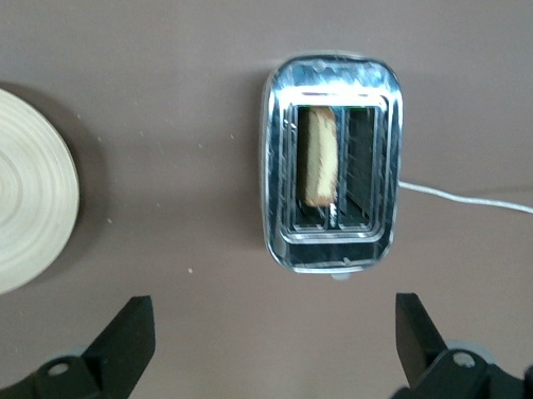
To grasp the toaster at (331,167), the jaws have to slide right.
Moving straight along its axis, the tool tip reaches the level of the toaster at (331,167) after 25 cm.
